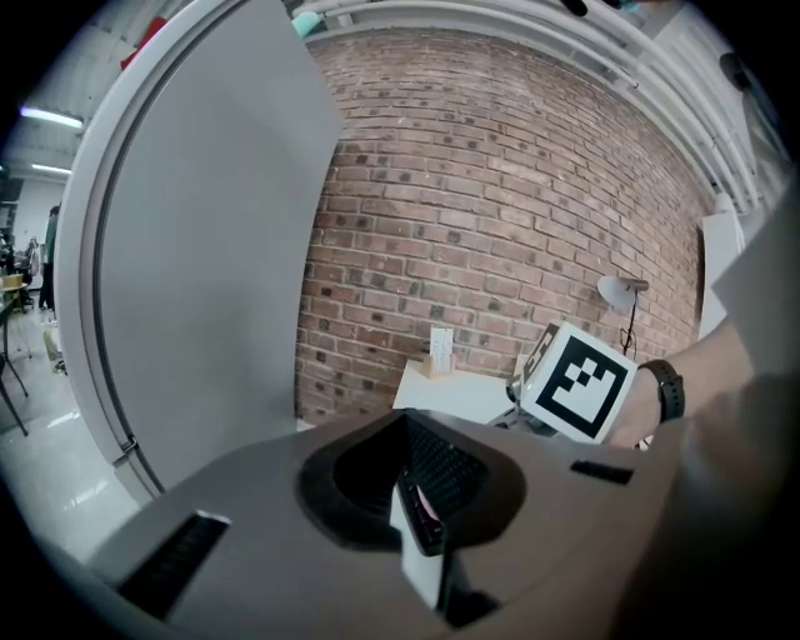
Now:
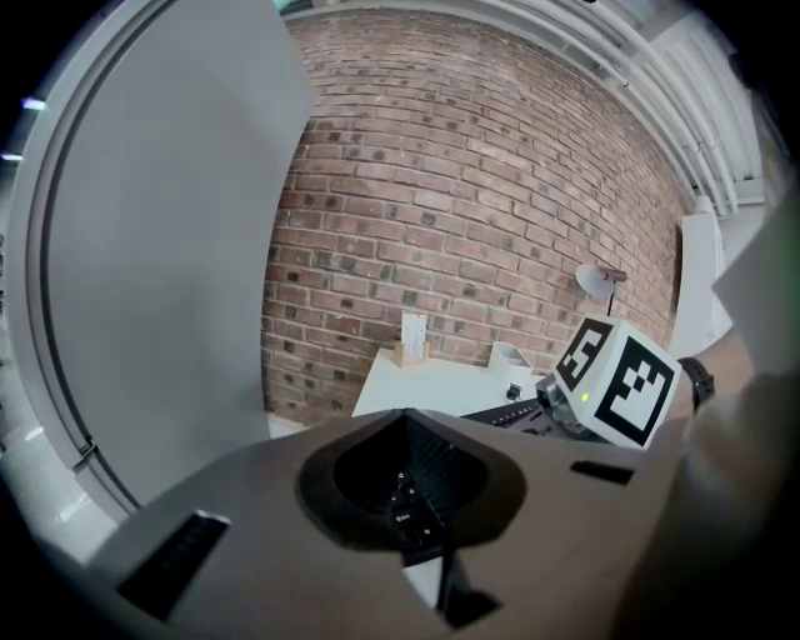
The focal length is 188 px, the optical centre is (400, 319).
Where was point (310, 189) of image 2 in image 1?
[341, 210]
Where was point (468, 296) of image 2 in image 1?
[493, 310]
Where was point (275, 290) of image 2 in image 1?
[309, 304]
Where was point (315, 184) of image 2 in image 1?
[346, 205]
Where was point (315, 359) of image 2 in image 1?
[346, 369]
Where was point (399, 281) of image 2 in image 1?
[427, 297]
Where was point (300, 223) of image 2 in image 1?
[333, 242]
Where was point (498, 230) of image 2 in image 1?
[520, 245]
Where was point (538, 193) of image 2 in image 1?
[558, 206]
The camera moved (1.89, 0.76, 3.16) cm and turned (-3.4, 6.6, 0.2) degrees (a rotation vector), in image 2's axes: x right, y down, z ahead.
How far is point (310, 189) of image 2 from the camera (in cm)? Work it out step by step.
In image 1: (341, 210)
Lens distortion: too large to triangulate
Depth by eye ≈ 47.4 cm
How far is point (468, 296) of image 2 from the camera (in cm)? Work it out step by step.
In image 1: (493, 310)
Lens distortion: small
Without the rotation = (493, 310) rotated by (3.4, -6.6, -0.2) degrees = (468, 299)
Parallax in y = 299 - 296 = 3 px, too small to triangulate
Depth by eye ≈ 54.3 cm
